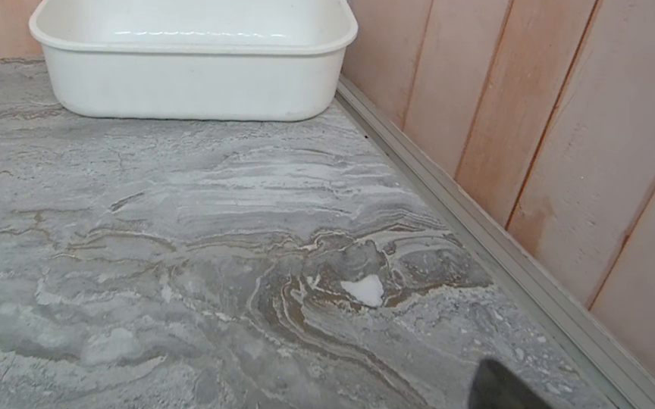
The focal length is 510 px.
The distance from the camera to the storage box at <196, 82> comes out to 13.9 inches.
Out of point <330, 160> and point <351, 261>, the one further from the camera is point <330, 160>.
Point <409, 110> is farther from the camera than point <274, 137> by 3.4 inches.
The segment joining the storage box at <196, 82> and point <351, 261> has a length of 6.3 inches.
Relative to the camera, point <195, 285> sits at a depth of 10.7 inches.
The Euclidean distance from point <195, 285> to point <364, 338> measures 3.4 inches.
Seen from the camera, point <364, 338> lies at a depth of 10.6 inches.
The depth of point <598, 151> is 13.2 inches.
